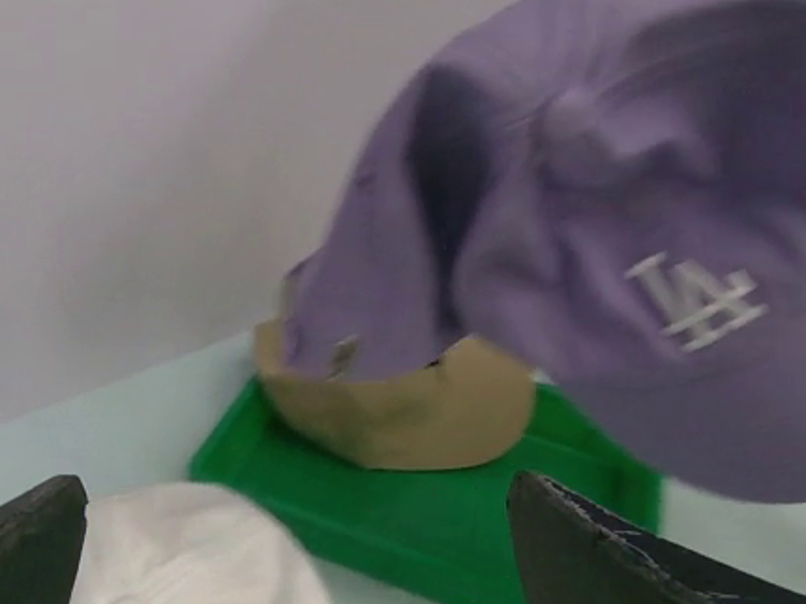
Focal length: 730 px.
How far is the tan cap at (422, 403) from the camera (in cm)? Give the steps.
True span ≈ 25.7 cm
Edges: (263, 386), (531, 416)
Span in the image = sqrt((531 - 263)^2 + (416 - 386)^2) = 270 px
Distance from the camera = focal length * true span / span in the image = 730 * 25.7 / 270 = 69.5 cm
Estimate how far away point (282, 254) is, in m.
0.77
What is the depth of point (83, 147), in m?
0.58
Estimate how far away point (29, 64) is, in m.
0.52
